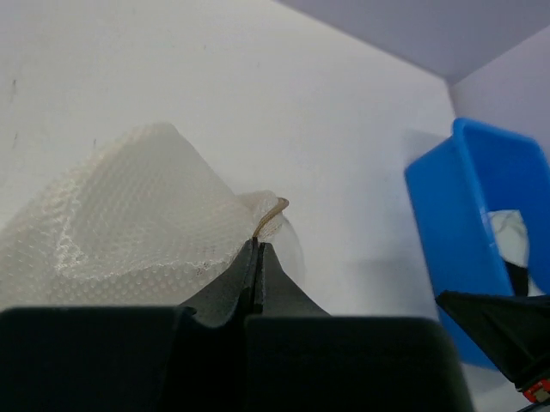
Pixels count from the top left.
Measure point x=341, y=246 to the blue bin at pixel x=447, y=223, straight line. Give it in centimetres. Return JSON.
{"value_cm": 17.9}
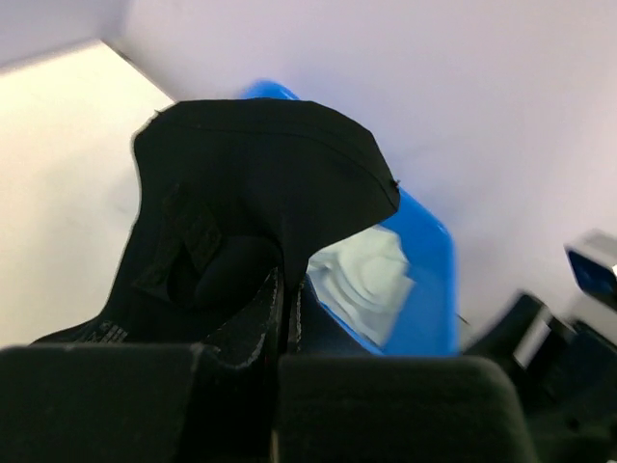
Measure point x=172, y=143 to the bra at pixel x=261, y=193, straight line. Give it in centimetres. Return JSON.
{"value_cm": 4.6}
